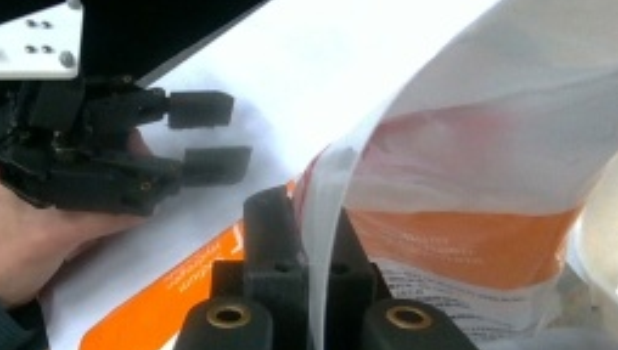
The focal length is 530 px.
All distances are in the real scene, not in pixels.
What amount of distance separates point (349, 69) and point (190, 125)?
0.371 feet

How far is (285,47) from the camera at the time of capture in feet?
1.324

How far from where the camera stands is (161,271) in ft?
1.037

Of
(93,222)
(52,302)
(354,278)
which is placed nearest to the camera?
(354,278)

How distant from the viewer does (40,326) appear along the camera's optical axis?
322 millimetres

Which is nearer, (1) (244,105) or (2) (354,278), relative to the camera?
(2) (354,278)

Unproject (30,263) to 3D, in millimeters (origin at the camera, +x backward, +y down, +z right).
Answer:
(-284, 51, -160)

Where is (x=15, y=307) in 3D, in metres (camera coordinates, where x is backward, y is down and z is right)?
(-0.306, 0.083, -0.184)

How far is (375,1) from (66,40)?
232mm

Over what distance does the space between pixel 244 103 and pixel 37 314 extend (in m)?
0.205

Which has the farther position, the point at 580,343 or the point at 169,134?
the point at 169,134

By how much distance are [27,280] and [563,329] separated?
0.278 m

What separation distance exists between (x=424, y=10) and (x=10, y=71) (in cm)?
26.7

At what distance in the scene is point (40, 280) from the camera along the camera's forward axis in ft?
0.972

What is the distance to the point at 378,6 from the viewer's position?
39.4 centimetres

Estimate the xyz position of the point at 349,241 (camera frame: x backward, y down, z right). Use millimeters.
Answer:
(-93, 12, 7)

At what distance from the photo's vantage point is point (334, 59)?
14.87 inches

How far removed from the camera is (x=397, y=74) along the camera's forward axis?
350 millimetres

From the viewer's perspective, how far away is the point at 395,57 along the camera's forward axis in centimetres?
35.9

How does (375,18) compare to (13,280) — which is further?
(375,18)

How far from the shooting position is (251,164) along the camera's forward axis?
346 millimetres

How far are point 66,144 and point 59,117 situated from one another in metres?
0.016

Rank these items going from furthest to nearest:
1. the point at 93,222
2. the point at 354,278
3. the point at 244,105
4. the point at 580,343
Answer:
1. the point at 244,105
2. the point at 93,222
3. the point at 580,343
4. the point at 354,278
